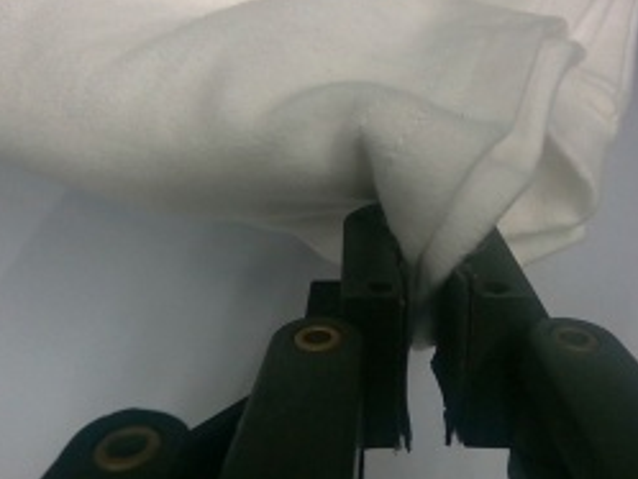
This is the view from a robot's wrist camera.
(1) Tell which is farther away: the spot at pixel (121, 67) or the spot at pixel (544, 334).
a: the spot at pixel (544, 334)
b: the spot at pixel (121, 67)
Solution: b
(2) Can you tell me which is farther away, the spot at pixel (634, 436) or the spot at pixel (108, 131)?
a: the spot at pixel (108, 131)
b: the spot at pixel (634, 436)
Solution: a
(3) From this vantage point, how far off is the spot at pixel (237, 311)?
a: 42.1 cm
b: 11.0 cm
c: 17.2 cm
d: 26.9 cm
Solution: c
(4) What depth would a depth sensor at the camera report for the spot at pixel (482, 101)?
a: 4.2 cm
b: 9.0 cm
c: 6.1 cm
d: 2.8 cm
Solution: b
(5) Is the spot at pixel (219, 75) at less than 6 cm from the camera?
a: Yes
b: No
Solution: b
(6) Distance, the spot at pixel (121, 67) to the spot at pixel (219, 75)?
Solution: 1.6 cm
